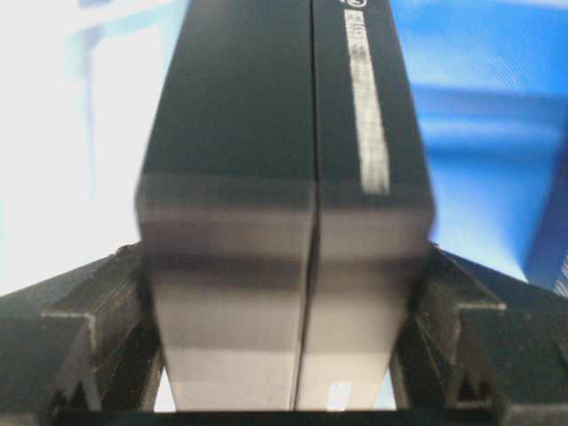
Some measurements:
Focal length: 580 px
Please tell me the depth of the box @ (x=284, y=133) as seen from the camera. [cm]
11 cm
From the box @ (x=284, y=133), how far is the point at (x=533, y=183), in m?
0.25 m
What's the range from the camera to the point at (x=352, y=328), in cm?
12 cm
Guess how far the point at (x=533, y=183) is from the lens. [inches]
13 in
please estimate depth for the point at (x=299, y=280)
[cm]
11 cm
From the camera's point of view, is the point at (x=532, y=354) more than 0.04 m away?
yes
